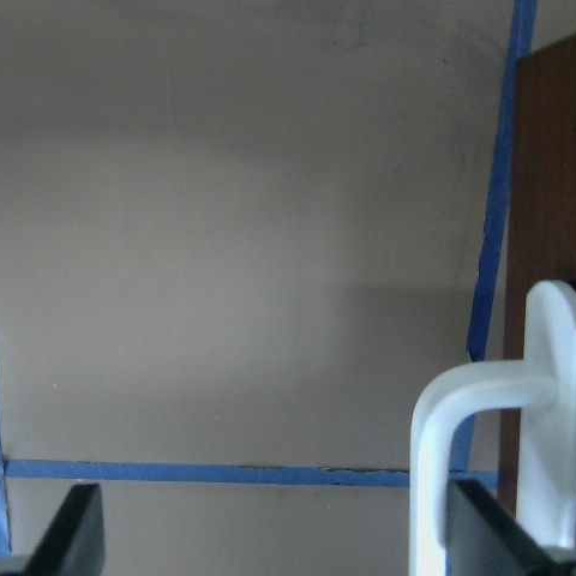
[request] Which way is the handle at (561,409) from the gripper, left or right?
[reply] Right.
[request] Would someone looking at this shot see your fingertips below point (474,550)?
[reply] No.
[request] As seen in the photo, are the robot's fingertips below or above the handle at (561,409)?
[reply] Below.
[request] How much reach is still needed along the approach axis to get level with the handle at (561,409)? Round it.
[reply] Approx. 0.01 m.
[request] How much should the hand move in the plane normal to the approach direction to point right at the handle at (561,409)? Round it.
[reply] 0.09 m right / 0.02 m up.
